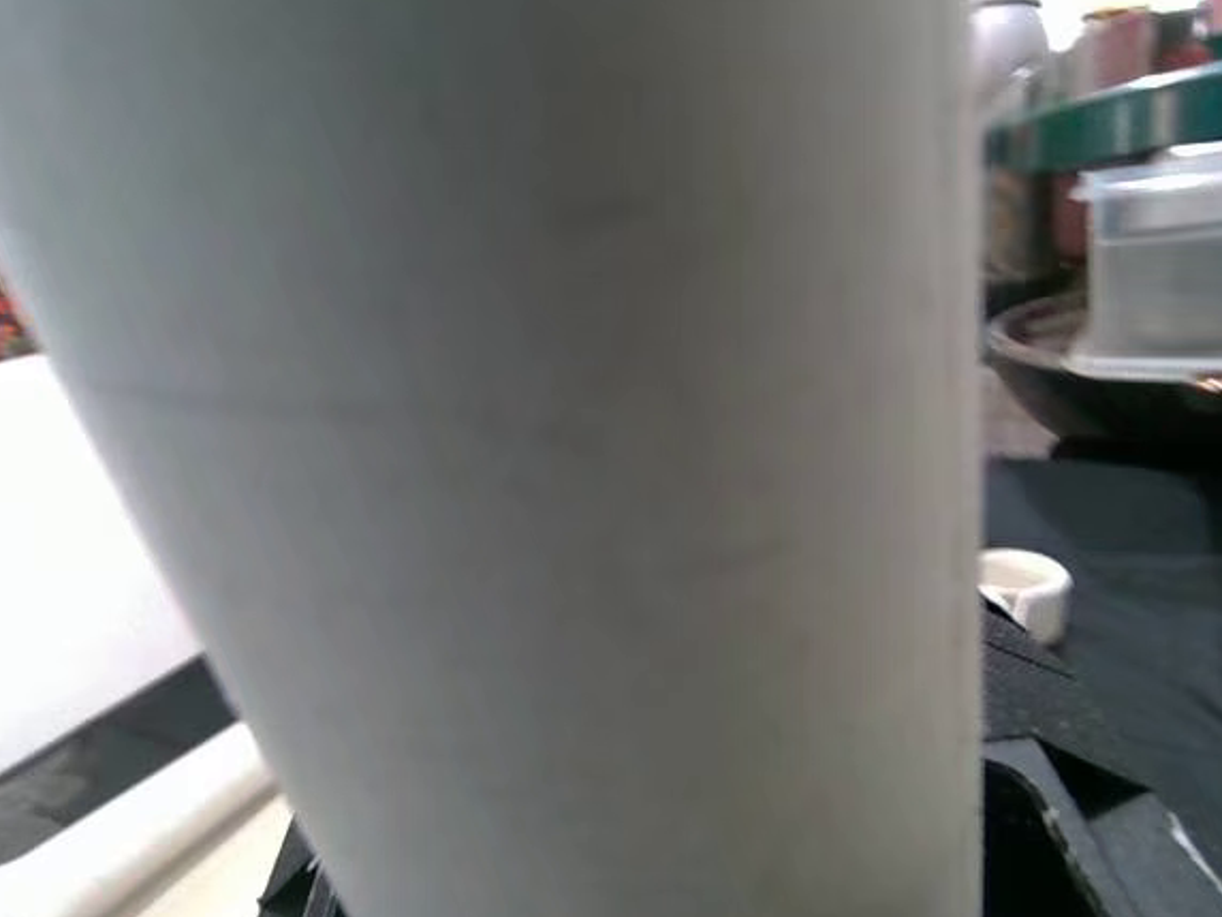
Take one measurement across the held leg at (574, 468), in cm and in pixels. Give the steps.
Real size: about 5.8 cm
Endpoints: (107, 468), (977, 468)
Size in pixels = 977 - 107 = 870 px
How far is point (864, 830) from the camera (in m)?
0.06
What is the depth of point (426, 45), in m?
0.04
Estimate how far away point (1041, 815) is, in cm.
6.2
